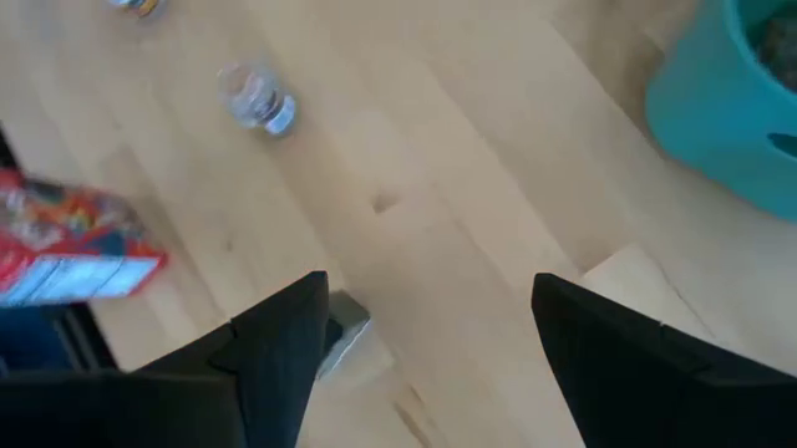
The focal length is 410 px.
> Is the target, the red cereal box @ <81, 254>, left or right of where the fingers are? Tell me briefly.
The red cereal box @ <81, 254>? left.
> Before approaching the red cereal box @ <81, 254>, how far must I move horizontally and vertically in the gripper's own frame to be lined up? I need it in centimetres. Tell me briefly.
Go 20.0 centimetres to the left and 4.7 centimetres down.
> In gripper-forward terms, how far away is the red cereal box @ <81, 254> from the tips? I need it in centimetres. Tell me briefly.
That'd be 12.3 centimetres.
